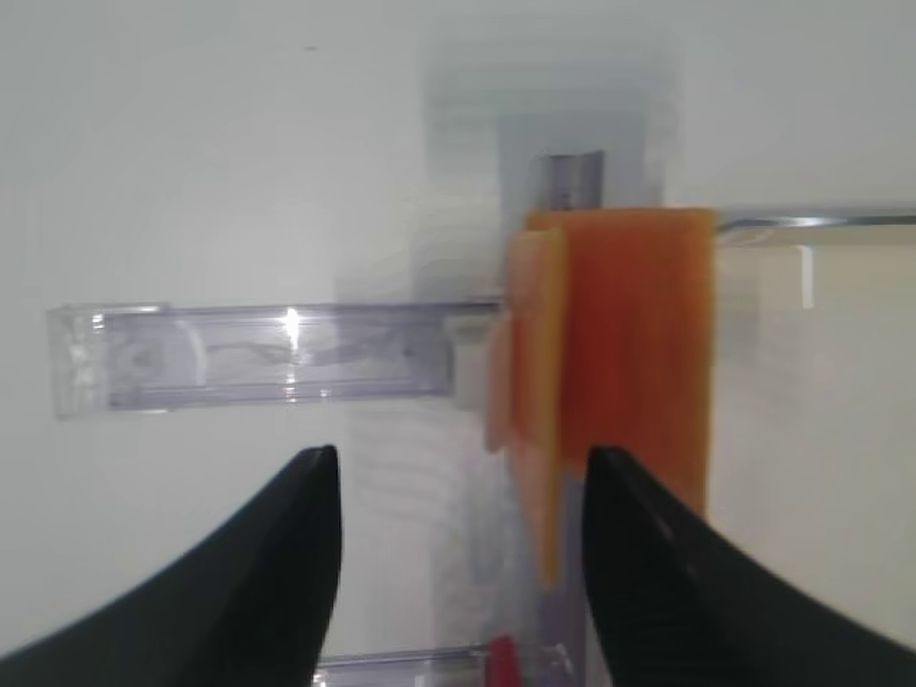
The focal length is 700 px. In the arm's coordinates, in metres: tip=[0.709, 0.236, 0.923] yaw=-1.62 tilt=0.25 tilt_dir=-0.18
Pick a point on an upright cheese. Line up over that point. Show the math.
Upright cheese: at (630, 359)
Where the gripper would land: (449, 364)
Error right in the picture ≈ 0.050 m
Error up in the picture ≈ 0.005 m
Picture right, in the arm's axes = (cos(yaw), sin(yaw)) = (cos(-1.62), sin(-1.62)) = (-0.049, -0.999)
Picture up, in the arm's axes = (-sin(yaw), cos(yaw)) = (0.999, -0.049)
Move = error right × picture right + error up × picture up = 0.050 × (-0.049, -0.999) + 0.005 × (0.999, -0.049) = (0.003, -0.050) m
Target = tip + move = (0.709, 0.236) + (0.003, -0.050) = (0.712, 0.186) m
Distance to move = √(0.003² + (-0.050)²) = 0.050 m
Already lined up (within 0.02 m)? 0.050 ≥ 0.02, so no
